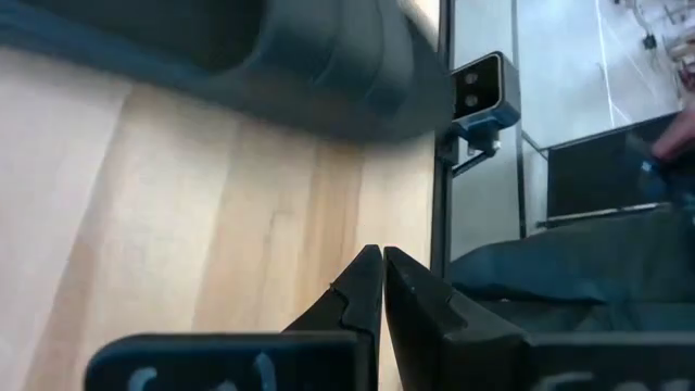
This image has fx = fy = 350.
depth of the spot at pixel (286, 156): 184 millimetres
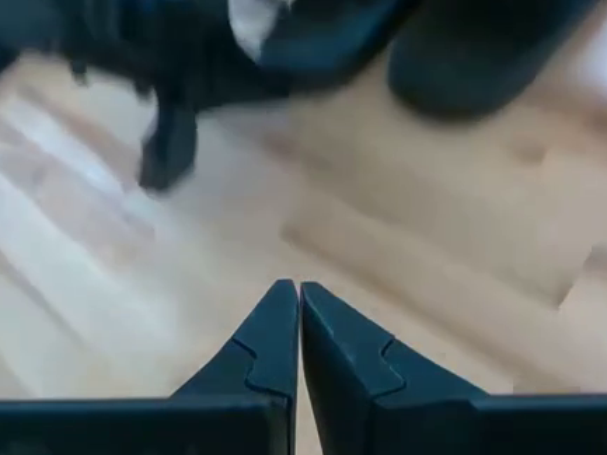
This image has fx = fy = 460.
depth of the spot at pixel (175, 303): 298 millimetres
